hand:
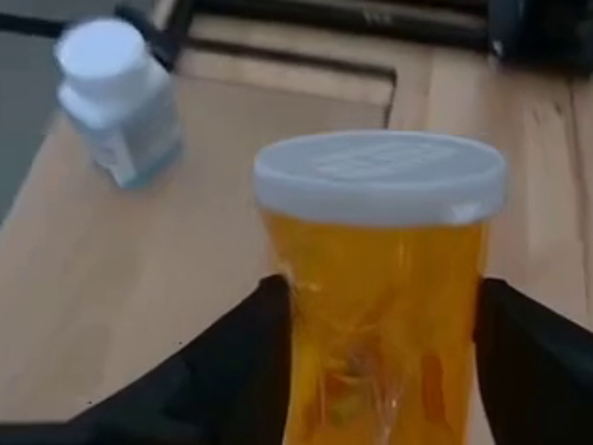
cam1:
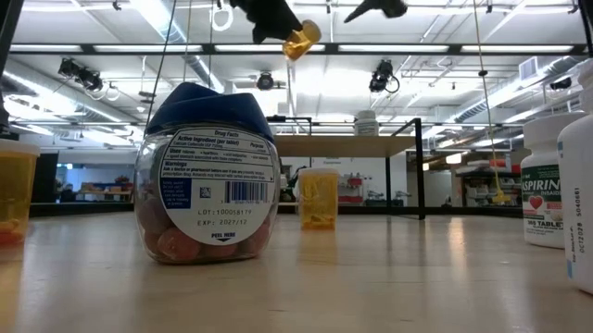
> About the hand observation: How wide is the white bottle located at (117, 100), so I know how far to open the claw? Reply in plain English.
A grasp on the white bottle located at (117, 100) requires a jaw opening of about 5.4 centimetres.
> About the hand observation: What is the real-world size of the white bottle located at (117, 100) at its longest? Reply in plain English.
The object referred to as the white bottle located at (117, 100) is roughly 9.1 centimetres long.
